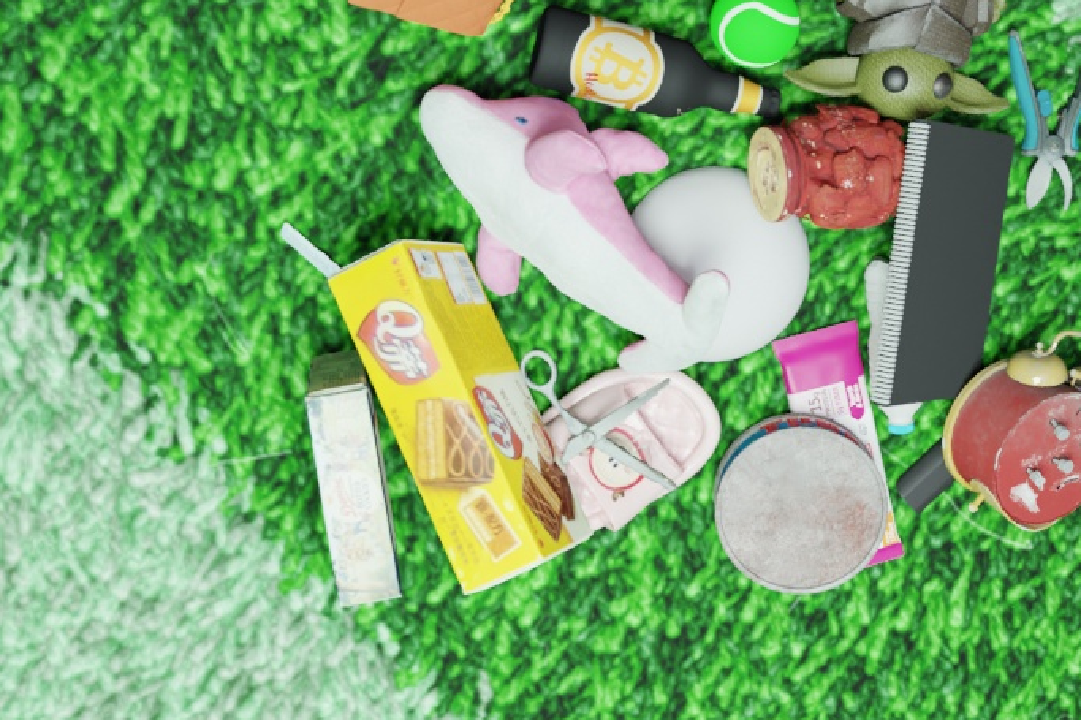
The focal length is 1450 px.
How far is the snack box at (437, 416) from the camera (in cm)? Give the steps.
Edges: (388, 245), (531, 568)
Actual span ≈ 24.0 cm
Span in the image = sqrt((531 - 388)^2 + (568 - 245)^2) = 353 px
Distance = focal length * actual span / span in the image = 1450 * 24.0 / 353 = 98.6 cm
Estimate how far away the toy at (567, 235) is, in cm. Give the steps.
Edges: (421, 128), (727, 303)
Actual span ≈ 24.8 cm
Span in the image = sqrt((727 - 421)^2 + (303 - 128)^2) = 353 px
Distance = focal length * actual span / span in the image = 1450 * 24.8 / 353 = 101.9 cm
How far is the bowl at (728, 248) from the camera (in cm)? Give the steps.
Edges: (691, 169), (766, 345)
Actual span ≈ 14.3 cm
Span in the image = sqrt((766 - 691)^2 + (345 - 169)^2) = 191 px
Distance = focal length * actual span / span in the image = 1450 * 14.3 / 191 = 108.6 cm
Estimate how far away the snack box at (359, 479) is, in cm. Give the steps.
Edges: (331, 352), (370, 604)
Actual span ≈ 17.4 cm
Span in the image = sqrt((370 - 331)^2 + (604 - 352)^2) = 255 px
Distance = focal length * actual span / span in the image = 1450 * 17.4 / 255 = 98.9 cm
